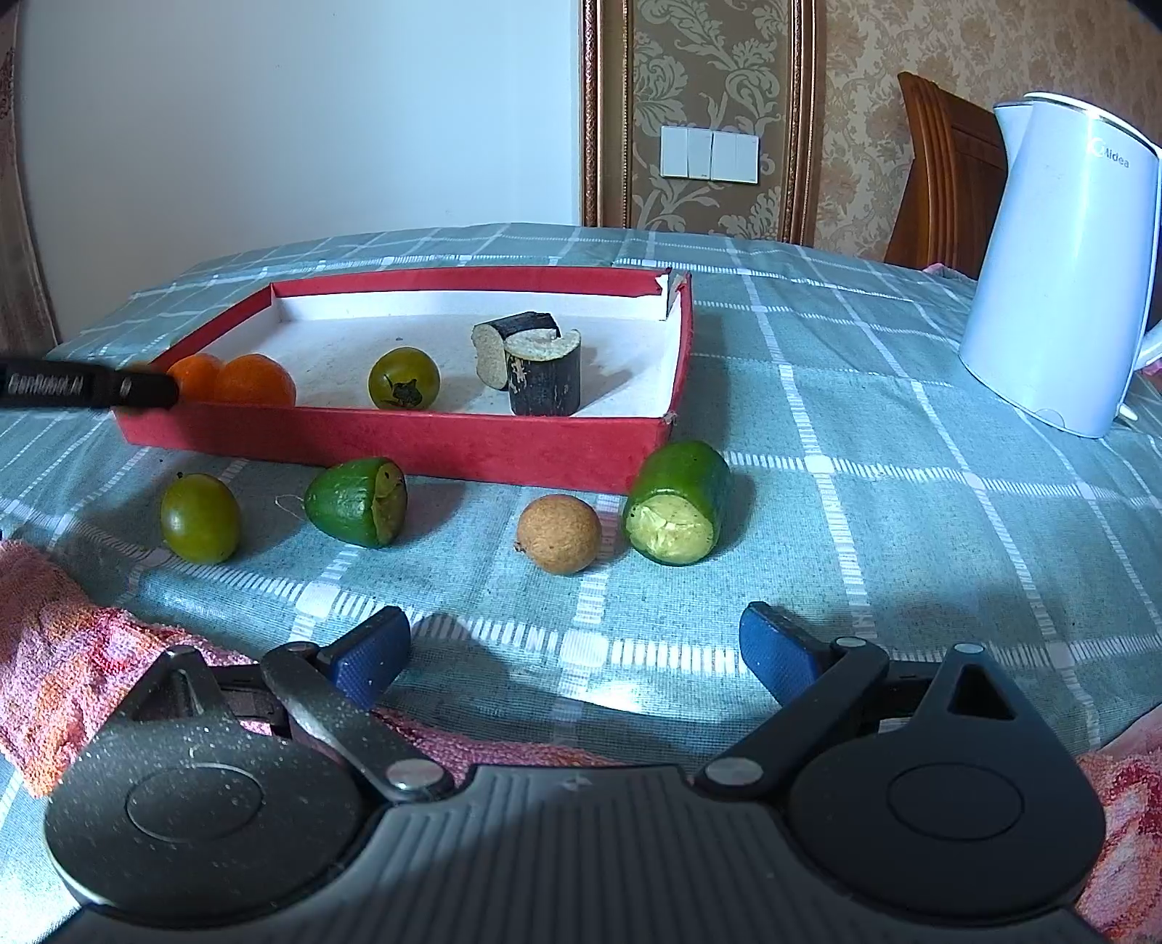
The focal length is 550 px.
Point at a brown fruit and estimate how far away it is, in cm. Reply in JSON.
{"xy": [558, 529], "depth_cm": 16.5}
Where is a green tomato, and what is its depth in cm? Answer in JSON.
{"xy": [200, 509], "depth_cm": 16.2}
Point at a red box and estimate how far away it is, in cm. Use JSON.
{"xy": [328, 326], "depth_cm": 35.9}
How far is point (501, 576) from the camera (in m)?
0.175
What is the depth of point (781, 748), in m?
0.060
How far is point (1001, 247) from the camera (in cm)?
26.6
